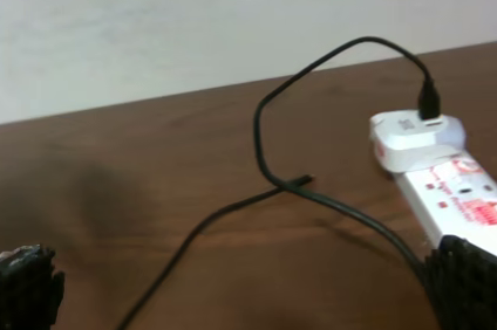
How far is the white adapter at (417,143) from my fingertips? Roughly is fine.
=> 27cm
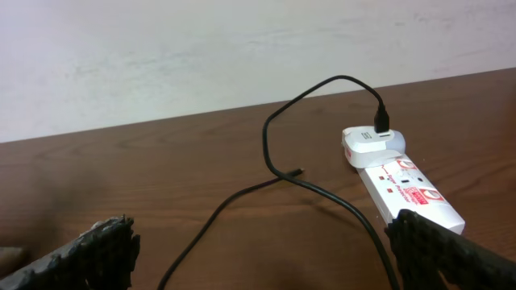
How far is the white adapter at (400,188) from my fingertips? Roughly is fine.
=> 25cm
